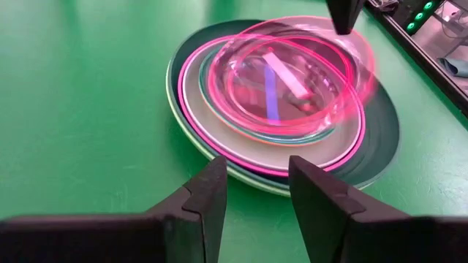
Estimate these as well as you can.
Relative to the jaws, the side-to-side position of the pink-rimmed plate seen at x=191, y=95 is five centimetres to the left.
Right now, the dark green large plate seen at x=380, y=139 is eighteen centimetres from the gripper tips.
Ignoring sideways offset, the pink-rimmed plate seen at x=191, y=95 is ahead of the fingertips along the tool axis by thirteen centimetres.
